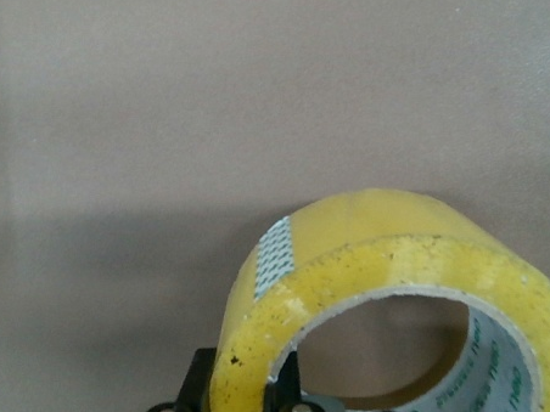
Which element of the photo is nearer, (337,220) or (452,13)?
(337,220)

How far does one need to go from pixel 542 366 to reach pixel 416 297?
0.059 metres

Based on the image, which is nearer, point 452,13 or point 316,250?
point 316,250

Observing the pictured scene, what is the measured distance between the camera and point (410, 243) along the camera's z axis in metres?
0.121

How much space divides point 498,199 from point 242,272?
9.9cm

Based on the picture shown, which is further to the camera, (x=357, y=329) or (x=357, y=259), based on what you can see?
(x=357, y=329)

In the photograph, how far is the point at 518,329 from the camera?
0.125 metres

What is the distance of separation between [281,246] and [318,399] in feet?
0.238

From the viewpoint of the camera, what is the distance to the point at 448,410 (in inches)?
6.61

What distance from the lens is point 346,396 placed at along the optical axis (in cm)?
19.0

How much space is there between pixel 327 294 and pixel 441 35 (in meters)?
0.107

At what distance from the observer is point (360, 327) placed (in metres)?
0.186

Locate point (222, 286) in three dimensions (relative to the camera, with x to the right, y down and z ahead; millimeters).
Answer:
(-22, 33, 193)

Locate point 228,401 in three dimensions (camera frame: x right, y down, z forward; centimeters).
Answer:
(-1.3, 5.5, 13.2)

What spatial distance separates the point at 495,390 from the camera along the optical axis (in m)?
0.150

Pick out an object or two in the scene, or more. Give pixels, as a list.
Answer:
- tape (398, 334)

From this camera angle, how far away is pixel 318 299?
0.125 metres

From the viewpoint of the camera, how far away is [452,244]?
0.120m
